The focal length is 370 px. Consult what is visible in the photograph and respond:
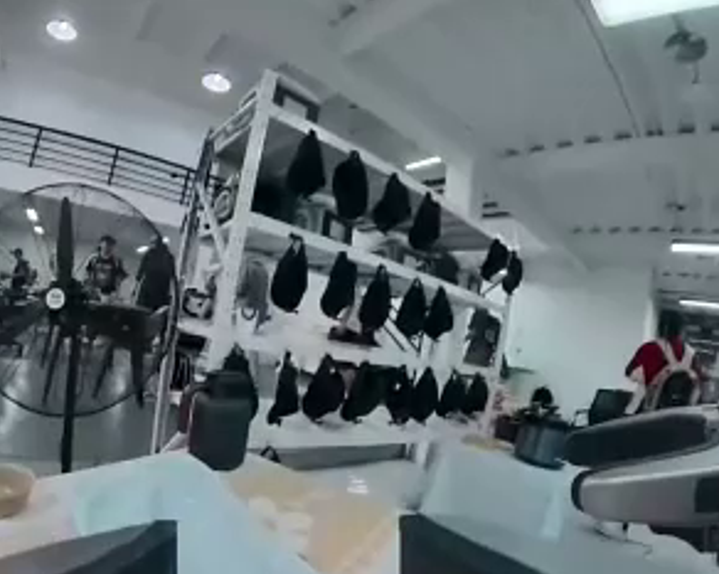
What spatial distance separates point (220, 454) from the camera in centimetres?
72.4

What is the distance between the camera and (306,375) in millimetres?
1472

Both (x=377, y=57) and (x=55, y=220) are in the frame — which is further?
(x=377, y=57)

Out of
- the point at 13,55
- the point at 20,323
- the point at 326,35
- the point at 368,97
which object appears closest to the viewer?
the point at 20,323

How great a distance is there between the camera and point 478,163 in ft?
10.681

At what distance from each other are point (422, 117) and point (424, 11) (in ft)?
3.356

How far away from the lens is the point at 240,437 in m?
0.762

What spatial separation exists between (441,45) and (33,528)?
2849 millimetres

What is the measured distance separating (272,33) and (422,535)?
246.4 centimetres

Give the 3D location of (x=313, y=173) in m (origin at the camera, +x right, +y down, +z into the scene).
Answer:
(-0.164, -0.433, 1.398)

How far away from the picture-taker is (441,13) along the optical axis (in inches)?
77.17

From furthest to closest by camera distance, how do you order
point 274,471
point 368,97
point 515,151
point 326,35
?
point 515,151 → point 368,97 → point 326,35 → point 274,471

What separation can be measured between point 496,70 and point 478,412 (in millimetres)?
2237

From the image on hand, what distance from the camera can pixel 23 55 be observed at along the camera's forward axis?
4327 mm

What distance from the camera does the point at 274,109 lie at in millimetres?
1326

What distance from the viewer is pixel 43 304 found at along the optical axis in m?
0.956

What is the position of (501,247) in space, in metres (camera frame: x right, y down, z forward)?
(0.891, -0.256, 2.353)

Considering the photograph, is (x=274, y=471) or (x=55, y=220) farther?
(x=55, y=220)

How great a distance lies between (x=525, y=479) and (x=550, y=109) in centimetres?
252.7

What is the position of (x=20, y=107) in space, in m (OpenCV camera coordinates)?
(-5.426, -3.281, 4.466)

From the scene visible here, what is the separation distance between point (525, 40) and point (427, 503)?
2.740 m

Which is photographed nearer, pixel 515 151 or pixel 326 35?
pixel 326 35

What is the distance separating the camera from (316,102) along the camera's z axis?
1.600 metres
